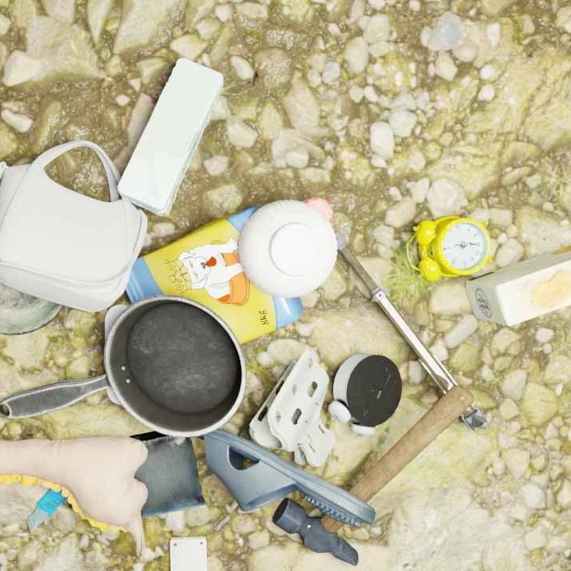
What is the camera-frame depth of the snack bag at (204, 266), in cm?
94.6
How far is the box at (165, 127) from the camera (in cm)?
93.0
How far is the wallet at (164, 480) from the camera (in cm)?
99.1
